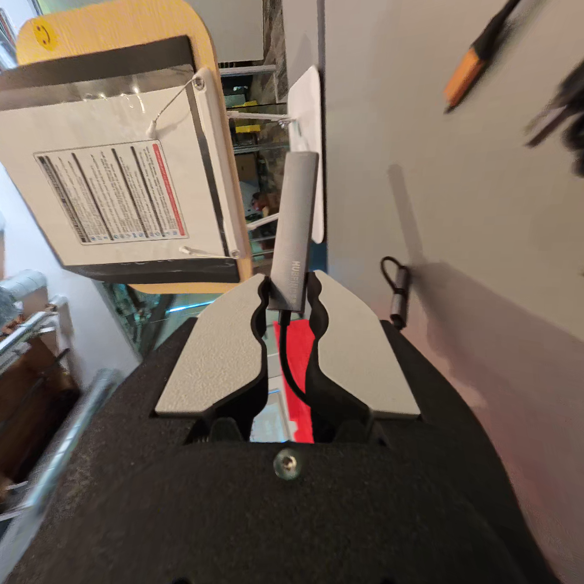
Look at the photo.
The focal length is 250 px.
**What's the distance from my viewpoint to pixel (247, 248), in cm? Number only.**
36.8

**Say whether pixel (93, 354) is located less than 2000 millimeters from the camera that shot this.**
No

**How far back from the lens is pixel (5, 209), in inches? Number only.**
82.3

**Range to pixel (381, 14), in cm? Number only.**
17.7

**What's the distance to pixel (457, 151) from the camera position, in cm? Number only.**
14.1

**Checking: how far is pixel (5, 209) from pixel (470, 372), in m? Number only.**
3.296

